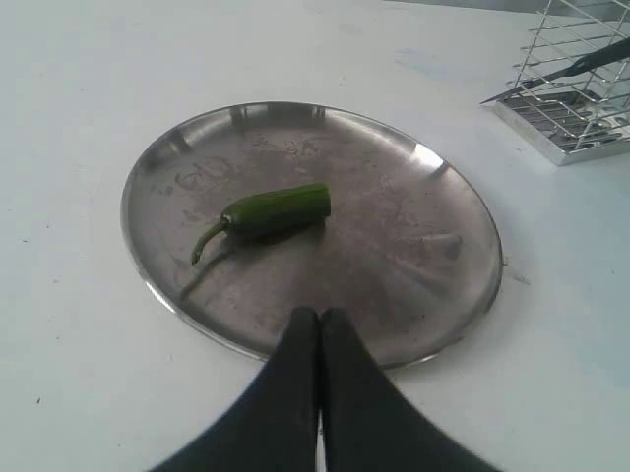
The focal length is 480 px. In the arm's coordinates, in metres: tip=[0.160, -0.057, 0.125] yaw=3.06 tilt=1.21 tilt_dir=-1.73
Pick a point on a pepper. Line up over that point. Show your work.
Pepper: at (277, 208)
Where the gripper would land: below the image
Gap right in the image ~ -0.005 m
Gap up in the image ~ 0.167 m
Image right, in the arm's axes = (cos(yaw), sin(yaw)) = (cos(3.06), sin(3.06)) = (-0.997, 0.082)
Image up, in the arm's axes = (-sin(yaw), cos(yaw)) = (-0.082, -0.997)
Move = gap right * image right + gap up * image up = -0.005 * (-0.997, 0.082) + 0.167 * (-0.082, -0.997) = (-0.009, -0.167) m
New position = tip + move = (0.160, -0.057) + (-0.009, -0.167) = (0.151, -0.224) m
Length of the move = sqrt((-0.009)**2 + (-0.167)**2) = 0.167 m
Lined up before moving (within 0.02 m)? 0.167 >= 0.02, so no
